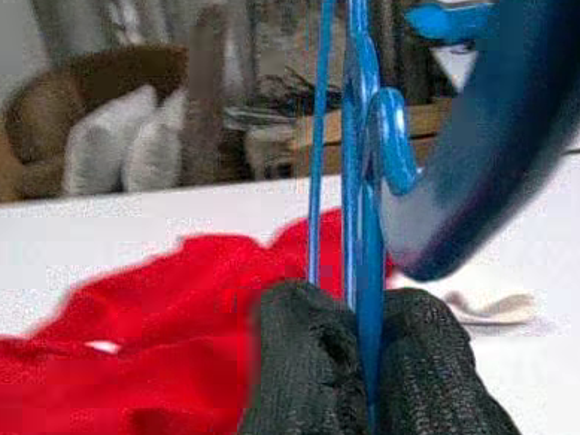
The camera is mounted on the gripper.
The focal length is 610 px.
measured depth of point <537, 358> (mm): 356
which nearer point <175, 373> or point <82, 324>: point <175, 373>
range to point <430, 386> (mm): 66
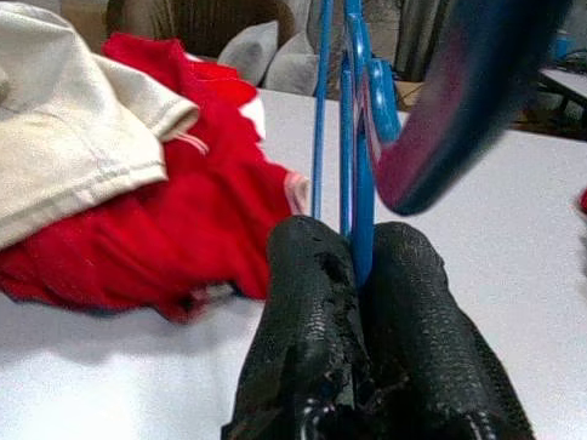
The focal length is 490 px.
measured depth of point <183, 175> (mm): 333
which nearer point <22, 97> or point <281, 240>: point <281, 240>
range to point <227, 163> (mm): 336
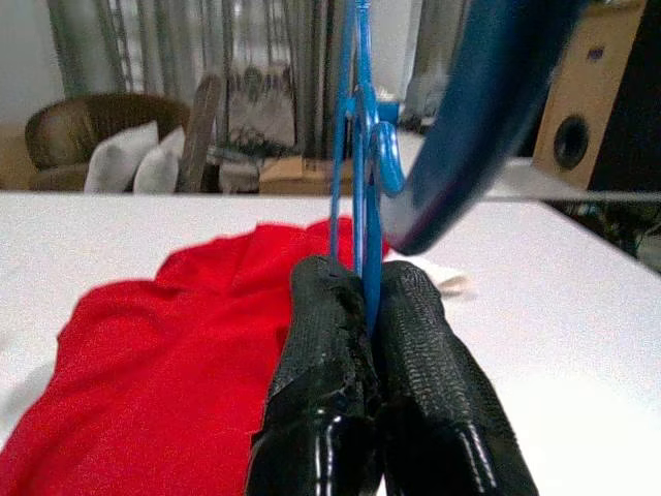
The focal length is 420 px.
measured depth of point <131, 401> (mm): 231
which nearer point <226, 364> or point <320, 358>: point <320, 358>
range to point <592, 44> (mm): 831
